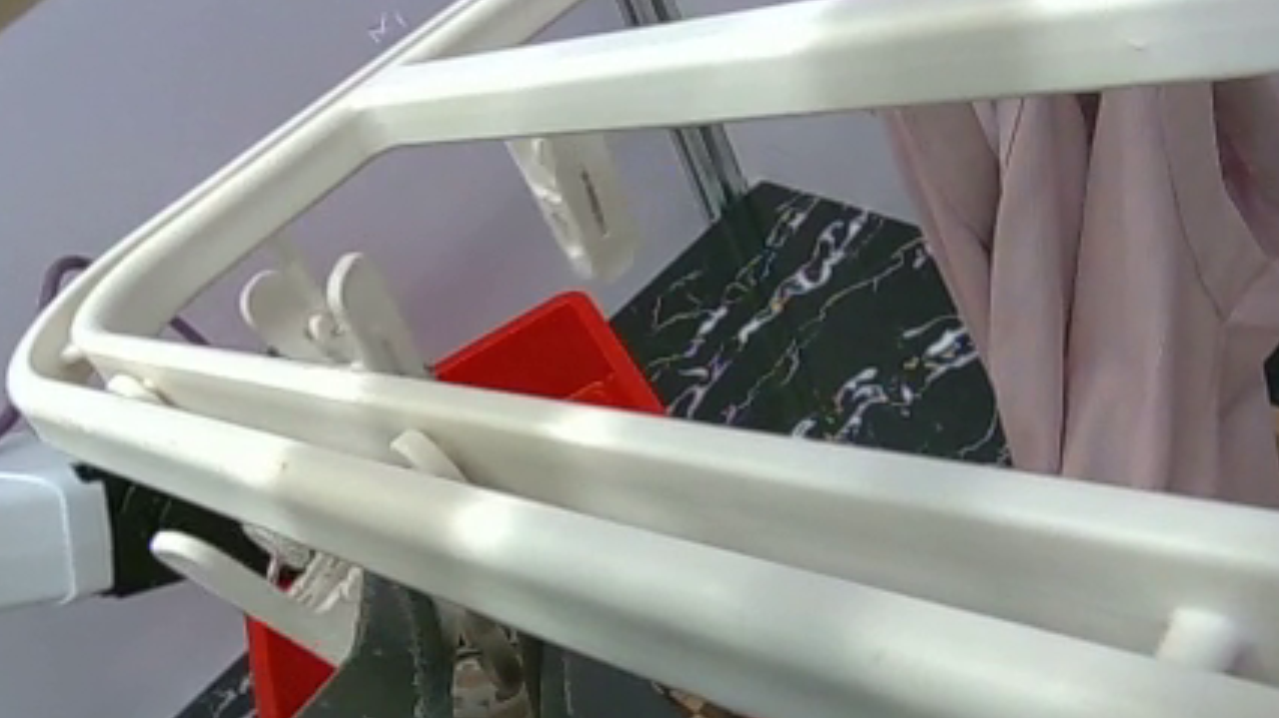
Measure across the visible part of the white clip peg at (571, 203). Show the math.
True size ≈ 1.7 cm
Edges: (543, 218), (616, 182)
Size in the image = √((616 − 543)² + (218 − 182)²) = 81 px
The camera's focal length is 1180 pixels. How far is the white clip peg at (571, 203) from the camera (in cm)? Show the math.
Depth = focal length × true size ÷ size in the image = 1180 × 1.7 ÷ 81 = 24.8 cm
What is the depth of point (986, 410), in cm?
69.2
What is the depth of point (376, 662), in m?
0.109
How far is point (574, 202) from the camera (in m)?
0.248
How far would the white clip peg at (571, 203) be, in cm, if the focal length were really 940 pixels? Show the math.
Depth = focal length × true size ÷ size in the image = 940 × 1.7 ÷ 81 = 19.7 cm
